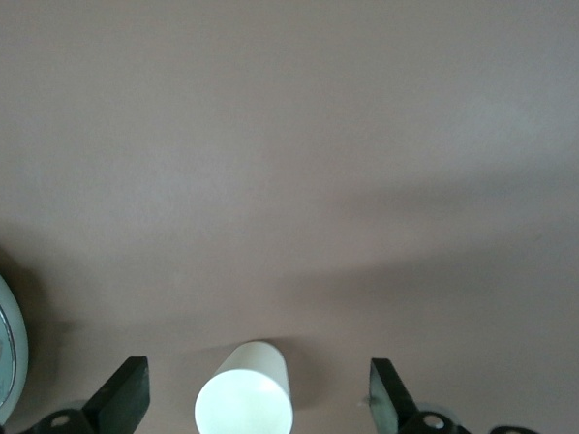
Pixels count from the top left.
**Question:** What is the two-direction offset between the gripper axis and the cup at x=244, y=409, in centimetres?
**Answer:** left by 1.9 cm; down by 8.1 cm

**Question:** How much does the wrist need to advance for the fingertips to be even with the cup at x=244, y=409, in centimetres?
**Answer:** 11.6 cm

